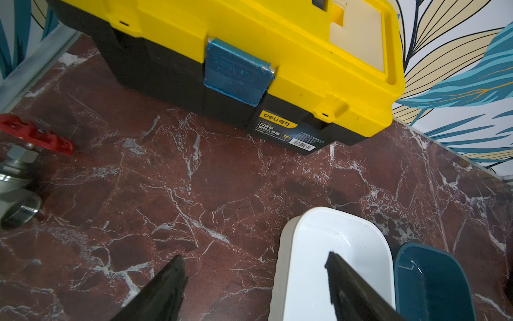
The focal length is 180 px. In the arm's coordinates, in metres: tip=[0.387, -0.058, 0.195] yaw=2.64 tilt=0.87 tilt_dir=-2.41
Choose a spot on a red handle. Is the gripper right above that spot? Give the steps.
Red handle: pixel (52, 143)
Going straight down, the gripper lands at: (210, 240)
Gap right in the picture ≈ -0.177 m
Gap up in the picture ≈ 0.097 m
Picture right, in the arm's axes = (cos(yaw), sin(yaw)) = (cos(2.64), sin(2.64)) = (-0.877, 0.481)
Picture up, in the arm's axes = (-sin(yaw), cos(yaw)) = (-0.481, -0.877)
Move = gap right × picture right + gap up × picture up = -0.177 × (-0.877, 0.481) + 0.097 × (-0.481, -0.877) = (0.109, -0.170) m
New position = tip + move = (0.387, -0.058) + (0.109, -0.170) = (0.496, -0.228) m
Length of the move = √(0.109² + (-0.170)²) = 0.202 m
Lined up (within 0.02 m)? 0.202 ≥ 0.02, so no
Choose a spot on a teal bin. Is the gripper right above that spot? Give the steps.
Teal bin: pixel (433, 293)
Going straight down, the gripper lands at: (210, 240)
Gap right in the picture ≈ 0.407 m
Gap up in the picture ≈ -0.095 m
Picture right, in the arm's axes = (cos(yaw), sin(yaw)) = (cos(2.64), sin(2.64)) = (-0.877, 0.481)
Picture up, in the arm's axes = (-sin(yaw), cos(yaw)) = (-0.481, -0.877)
Move = gap right × picture right + gap up × picture up = 0.407 × (-0.877, 0.481) + (-0.095) × (-0.481, -0.877) = (-0.311, 0.279) m
New position = tip + move = (0.387, -0.058) + (-0.311, 0.279) = (0.076, 0.221) m
Length of the move = √((-0.311)² + 0.279²) = 0.418 m
Lined up (within 0.02 m)? 0.418 ≥ 0.02, so no
